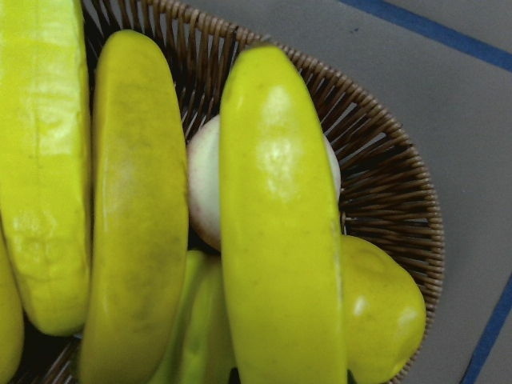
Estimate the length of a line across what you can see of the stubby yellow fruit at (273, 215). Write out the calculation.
Actual size ≈ 3.9 cm
Edges: (221, 218), (338, 213)
Apparent size = √((338 - 221)² + (218 - 213)²) = 117 px
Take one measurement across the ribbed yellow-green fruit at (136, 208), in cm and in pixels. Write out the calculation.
Actual size ≈ 3.7 cm
Edges: (95, 206), (187, 211)
Apparent size = √((187 - 95)² + (211 - 206)²) = 92 px
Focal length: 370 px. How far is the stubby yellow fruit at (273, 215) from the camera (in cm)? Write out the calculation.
Distance = focal length × actual size / apparent size = 370 × 3.9 / 117 = 12.3 cm
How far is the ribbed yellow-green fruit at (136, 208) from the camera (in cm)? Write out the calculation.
Distance = focal length × actual size / apparent size = 370 × 3.7 / 92 = 14.9 cm
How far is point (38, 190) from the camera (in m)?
0.14
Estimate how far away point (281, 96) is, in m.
0.12
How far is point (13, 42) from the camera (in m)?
0.15
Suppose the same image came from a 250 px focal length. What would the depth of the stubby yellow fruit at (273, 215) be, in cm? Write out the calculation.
Distance = focal length × actual size / apparent size = 250 × 3.9 / 117 = 8.3 cm
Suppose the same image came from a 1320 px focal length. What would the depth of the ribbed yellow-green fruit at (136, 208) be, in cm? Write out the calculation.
Distance = focal length × actual size / apparent size = 1320 × 3.7 / 92 = 53.1 cm
